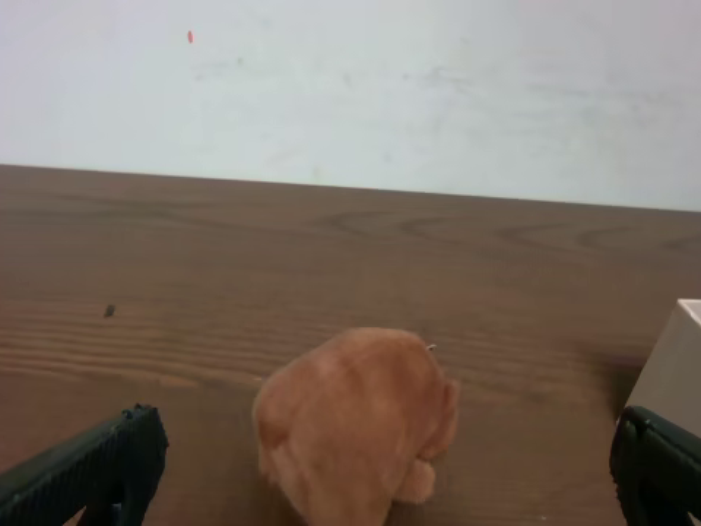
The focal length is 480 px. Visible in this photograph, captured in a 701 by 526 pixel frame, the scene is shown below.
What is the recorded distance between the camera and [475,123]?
546 mm

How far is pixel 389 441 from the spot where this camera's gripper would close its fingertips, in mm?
130

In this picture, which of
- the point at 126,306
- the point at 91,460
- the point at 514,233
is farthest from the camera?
the point at 514,233

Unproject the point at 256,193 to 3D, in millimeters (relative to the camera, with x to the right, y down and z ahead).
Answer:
(-113, -84, 584)

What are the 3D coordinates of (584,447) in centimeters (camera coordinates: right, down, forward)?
(14.7, 11.6, 28.6)

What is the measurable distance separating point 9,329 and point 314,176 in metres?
0.351

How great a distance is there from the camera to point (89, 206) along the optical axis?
0.537m

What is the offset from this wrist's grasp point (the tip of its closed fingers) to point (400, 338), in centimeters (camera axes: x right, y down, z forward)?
(2.1, 0.5, 15.1)

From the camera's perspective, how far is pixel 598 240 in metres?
0.516

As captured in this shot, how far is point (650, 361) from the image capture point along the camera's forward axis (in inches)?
10.68

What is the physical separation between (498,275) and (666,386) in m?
0.206

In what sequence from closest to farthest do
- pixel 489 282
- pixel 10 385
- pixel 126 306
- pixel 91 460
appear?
pixel 91 460
pixel 10 385
pixel 126 306
pixel 489 282

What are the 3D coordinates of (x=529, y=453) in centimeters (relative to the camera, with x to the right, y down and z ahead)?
(11.0, 11.7, 28.3)

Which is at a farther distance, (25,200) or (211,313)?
(25,200)

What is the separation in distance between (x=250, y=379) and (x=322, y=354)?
0.111 metres

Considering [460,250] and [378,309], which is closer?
[378,309]

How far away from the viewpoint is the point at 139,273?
1.413 feet

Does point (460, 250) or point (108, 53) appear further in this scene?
point (108, 53)

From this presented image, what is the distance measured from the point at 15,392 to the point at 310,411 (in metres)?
0.219

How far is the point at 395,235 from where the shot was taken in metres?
0.506

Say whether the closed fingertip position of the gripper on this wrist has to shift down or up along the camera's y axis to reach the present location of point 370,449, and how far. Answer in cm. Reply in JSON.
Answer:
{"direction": "down", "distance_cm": 4.9}

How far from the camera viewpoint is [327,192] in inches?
23.38

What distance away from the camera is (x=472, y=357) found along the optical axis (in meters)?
0.353

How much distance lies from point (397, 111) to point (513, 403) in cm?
36.0

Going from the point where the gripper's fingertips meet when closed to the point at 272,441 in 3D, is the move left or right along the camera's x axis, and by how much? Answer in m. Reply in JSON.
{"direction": "left", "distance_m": 0.042}

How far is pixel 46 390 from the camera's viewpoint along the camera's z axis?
316 millimetres

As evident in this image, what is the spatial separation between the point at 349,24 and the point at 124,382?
407mm
